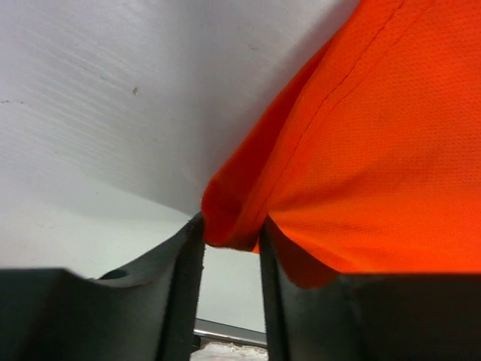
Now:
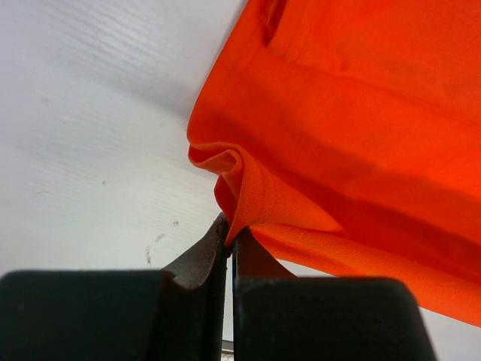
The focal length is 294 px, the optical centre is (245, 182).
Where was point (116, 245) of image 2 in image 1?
[145, 211]
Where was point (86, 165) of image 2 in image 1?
[102, 44]
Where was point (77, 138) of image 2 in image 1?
out of view
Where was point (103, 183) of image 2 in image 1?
[134, 91]
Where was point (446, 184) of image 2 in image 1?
out of view
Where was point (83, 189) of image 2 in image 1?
[93, 102]
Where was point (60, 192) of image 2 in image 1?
[48, 105]
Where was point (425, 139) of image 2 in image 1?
out of view
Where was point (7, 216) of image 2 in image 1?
out of view
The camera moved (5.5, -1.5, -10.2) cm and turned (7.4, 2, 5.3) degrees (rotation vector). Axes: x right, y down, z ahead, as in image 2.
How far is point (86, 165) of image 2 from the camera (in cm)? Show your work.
In image 1: (102, 44)
Lens distortion: small
Without the rotation = (102, 44) rotated by (-7.4, -2, -5.3) degrees = (86, 99)
Parallax in y = 99 - 165 = -66 px
Pixels from centre = 99 - 182 = -83 px
Depth = (focal length * move down - pixels from centre * move ahead) / parallax = (294 * (-1.5) - (-83) * (-10.2)) / (-66) = (-441 - 846.6) / (-66) = -1287.6 / (-66) = 19.5 cm
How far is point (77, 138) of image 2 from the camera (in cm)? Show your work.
In image 1: out of view, so can't triangulate
Depth by eye ~ 17.8 cm
